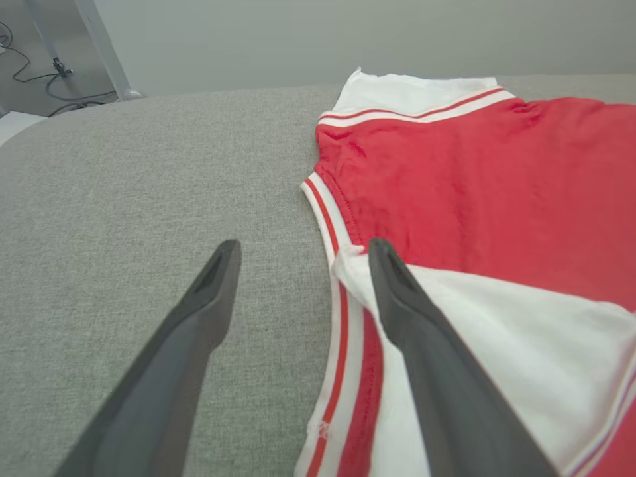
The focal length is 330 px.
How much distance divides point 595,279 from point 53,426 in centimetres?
25.6

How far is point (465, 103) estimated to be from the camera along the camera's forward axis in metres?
0.250

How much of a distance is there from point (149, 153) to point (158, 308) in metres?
0.130

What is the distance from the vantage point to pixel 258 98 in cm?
28.5

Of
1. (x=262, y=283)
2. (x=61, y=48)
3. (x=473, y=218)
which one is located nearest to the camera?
(x=262, y=283)

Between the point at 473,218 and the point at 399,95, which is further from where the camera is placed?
the point at 399,95

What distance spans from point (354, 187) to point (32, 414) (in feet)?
0.613

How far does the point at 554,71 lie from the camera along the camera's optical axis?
511 millimetres

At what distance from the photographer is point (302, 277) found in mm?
164

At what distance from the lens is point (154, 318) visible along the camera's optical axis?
15.0 cm

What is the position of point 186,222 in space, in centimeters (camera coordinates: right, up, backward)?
(-7.7, 0.9, -18.5)

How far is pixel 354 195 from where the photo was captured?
185 millimetres

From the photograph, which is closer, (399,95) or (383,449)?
(383,449)

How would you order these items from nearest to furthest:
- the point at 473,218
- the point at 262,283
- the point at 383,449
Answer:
the point at 383,449 → the point at 262,283 → the point at 473,218

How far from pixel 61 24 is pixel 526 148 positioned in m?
1.865

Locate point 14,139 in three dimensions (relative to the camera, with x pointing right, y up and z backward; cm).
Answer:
(-28.2, 9.2, -26.8)

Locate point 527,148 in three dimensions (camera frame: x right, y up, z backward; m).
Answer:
(0.139, 0.060, -0.223)

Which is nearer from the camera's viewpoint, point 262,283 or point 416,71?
point 262,283

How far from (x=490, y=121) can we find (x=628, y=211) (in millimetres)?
98

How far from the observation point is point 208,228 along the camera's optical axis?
0.598 feet

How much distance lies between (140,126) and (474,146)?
254 millimetres

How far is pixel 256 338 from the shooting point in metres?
0.146

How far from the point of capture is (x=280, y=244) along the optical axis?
0.176 metres
